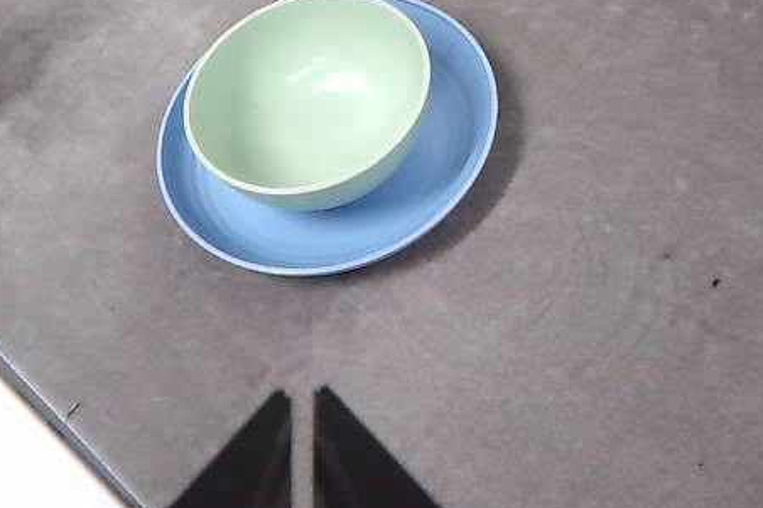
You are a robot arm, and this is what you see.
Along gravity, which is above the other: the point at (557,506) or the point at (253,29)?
It's the point at (253,29).
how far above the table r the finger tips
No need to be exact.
I'd estimate 24cm.
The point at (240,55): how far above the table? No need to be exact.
Its height is 5cm.
